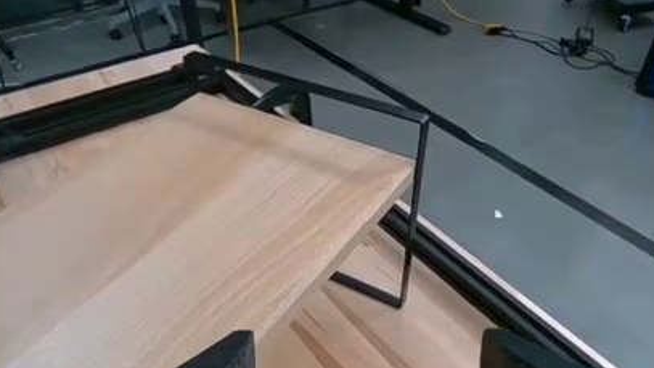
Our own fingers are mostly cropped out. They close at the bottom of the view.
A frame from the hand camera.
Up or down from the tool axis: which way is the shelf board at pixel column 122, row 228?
down

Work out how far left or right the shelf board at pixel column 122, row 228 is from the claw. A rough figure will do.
0.13 meters to the left

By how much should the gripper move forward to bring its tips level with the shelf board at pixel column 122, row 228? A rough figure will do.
0.20 meters

